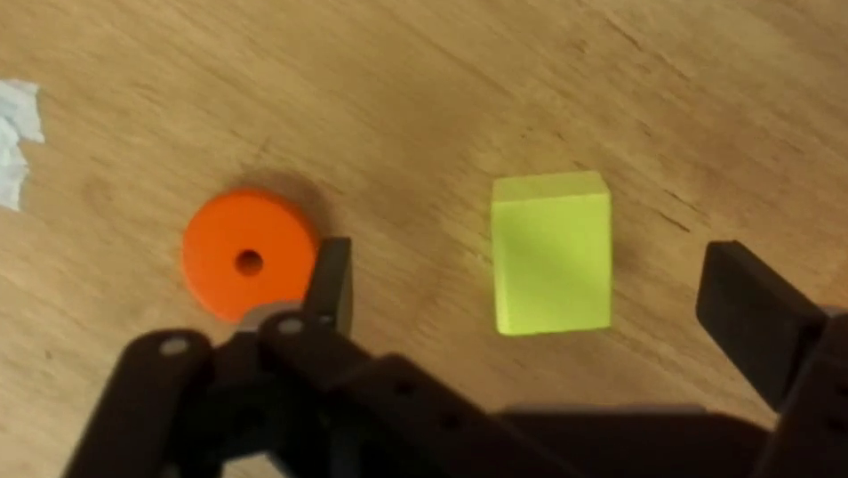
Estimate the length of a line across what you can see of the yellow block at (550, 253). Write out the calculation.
True size ≈ 2.8 cm
Opposite edges: (492, 257), (611, 249)
Apparent size = √((611 − 492)² + (257 − 249)²) = 119 px
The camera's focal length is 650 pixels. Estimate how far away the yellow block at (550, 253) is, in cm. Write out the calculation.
Distance from the camera = focal length × true size / apparent size = 650 × 2.8 / 119 = 15.3 cm
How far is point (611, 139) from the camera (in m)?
0.179
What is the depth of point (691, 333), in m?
0.191
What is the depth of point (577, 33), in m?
0.173
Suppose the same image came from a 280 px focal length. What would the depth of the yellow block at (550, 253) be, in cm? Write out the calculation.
Distance from the camera = focal length × true size / apparent size = 280 × 2.8 / 119 = 6.6 cm
